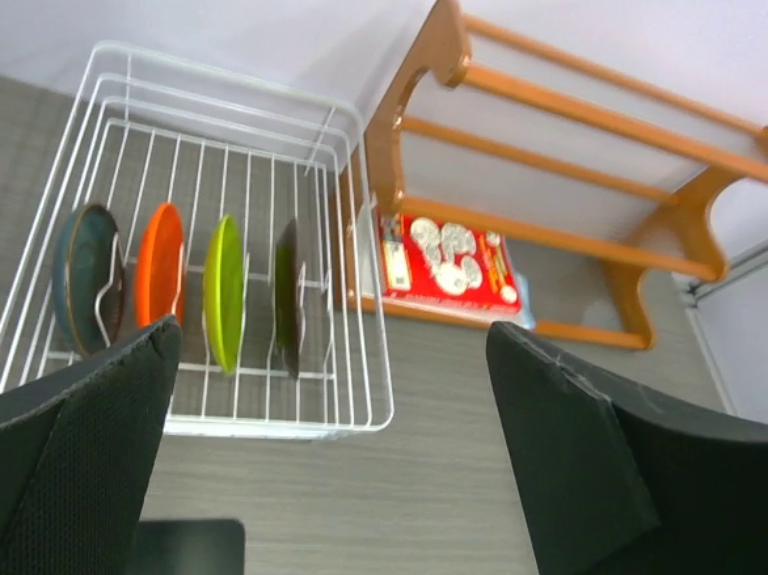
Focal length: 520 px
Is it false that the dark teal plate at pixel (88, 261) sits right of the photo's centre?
Yes.
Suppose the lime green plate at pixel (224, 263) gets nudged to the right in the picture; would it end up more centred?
Yes.
